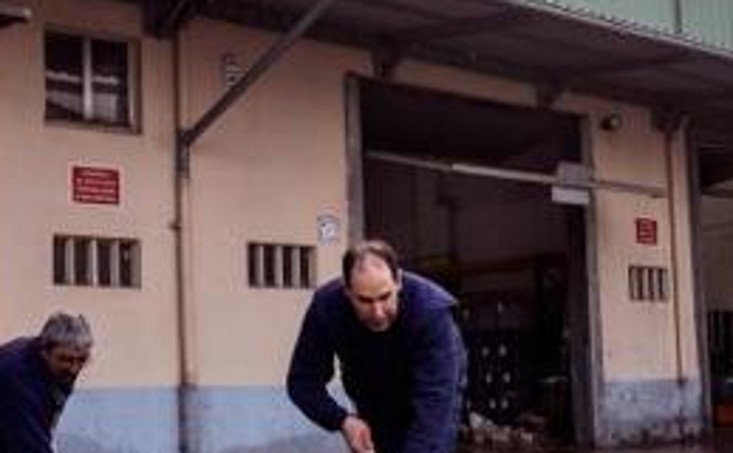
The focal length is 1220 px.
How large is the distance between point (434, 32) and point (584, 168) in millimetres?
3516

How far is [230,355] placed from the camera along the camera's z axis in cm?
1236

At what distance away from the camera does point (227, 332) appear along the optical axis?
12.4m

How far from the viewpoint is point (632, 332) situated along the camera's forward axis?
1688 cm

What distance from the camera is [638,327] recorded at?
1697 centimetres

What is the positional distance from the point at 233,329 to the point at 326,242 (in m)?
1.62

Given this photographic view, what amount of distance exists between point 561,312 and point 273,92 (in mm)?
7384

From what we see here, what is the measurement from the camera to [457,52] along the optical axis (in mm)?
14908

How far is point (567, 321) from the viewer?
1769cm

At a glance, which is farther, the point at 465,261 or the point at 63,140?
the point at 465,261

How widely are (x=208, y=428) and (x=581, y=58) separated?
671cm

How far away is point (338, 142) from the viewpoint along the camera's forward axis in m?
13.8

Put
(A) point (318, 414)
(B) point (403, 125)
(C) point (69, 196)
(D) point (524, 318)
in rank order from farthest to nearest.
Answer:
(D) point (524, 318), (B) point (403, 125), (C) point (69, 196), (A) point (318, 414)

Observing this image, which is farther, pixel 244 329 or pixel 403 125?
pixel 403 125

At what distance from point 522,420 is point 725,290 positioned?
15.7ft

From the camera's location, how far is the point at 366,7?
13.0 m

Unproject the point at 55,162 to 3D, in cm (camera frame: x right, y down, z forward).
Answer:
(-289, -59, 1133)

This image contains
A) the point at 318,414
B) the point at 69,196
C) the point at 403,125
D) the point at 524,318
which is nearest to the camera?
the point at 318,414

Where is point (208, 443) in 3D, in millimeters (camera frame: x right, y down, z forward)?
(-1584, 2160, 12041)

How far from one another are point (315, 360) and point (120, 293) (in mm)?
7324

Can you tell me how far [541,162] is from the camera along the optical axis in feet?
59.9

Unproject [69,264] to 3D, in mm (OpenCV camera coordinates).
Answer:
(-2760, 355, 11279)

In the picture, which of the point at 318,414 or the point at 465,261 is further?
the point at 465,261
